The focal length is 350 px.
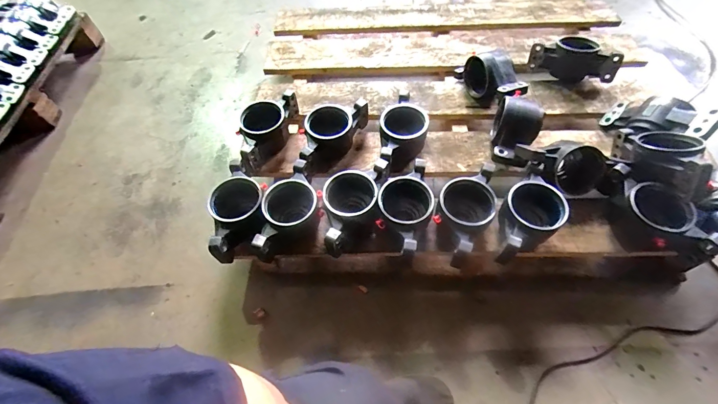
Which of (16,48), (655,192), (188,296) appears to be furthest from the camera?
(16,48)

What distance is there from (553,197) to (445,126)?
454mm

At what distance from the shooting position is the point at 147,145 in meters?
1.13

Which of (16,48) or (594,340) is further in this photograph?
(16,48)

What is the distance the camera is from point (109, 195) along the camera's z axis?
1015mm

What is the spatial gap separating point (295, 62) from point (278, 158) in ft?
1.36

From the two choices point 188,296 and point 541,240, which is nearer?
point 541,240

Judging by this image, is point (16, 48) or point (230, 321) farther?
point (16, 48)

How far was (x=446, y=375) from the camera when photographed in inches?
29.42

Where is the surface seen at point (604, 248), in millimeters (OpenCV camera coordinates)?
(534, 101, 755)

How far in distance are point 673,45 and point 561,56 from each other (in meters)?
0.65

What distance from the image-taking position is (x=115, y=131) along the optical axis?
119.2 centimetres

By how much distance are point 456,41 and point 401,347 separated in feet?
3.29

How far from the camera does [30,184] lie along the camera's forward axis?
1.05 metres

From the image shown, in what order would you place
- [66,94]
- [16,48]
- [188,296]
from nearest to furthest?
1. [188,296]
2. [16,48]
3. [66,94]

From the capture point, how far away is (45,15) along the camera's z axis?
1210mm

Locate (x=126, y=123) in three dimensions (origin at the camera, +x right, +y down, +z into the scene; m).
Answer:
(-0.814, -0.275, 1.220)

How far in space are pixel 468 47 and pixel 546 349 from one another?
0.94 metres

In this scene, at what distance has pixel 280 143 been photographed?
923mm

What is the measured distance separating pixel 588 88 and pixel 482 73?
13.88 inches

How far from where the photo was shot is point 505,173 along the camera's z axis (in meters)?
0.88

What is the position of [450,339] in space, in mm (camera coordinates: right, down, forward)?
(205, 308, 779)

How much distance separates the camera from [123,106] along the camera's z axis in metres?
1.26
